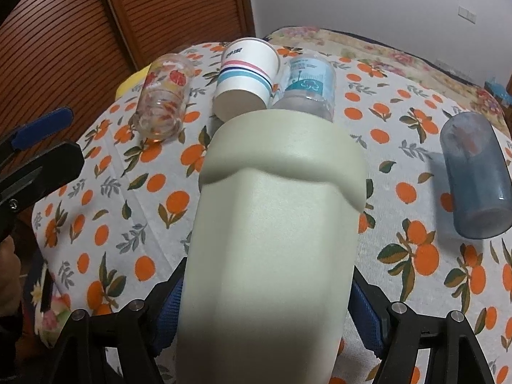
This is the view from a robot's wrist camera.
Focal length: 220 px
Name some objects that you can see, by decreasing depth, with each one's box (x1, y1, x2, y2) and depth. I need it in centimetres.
yellow object: [115, 64, 151, 101], 46.6 cm
clear plastic bottle: [131, 53, 195, 140], 19.3 cm
white paper cup: [213, 38, 281, 122], 18.1 cm
clear plastic bottle: [272, 54, 336, 122], 15.7 cm

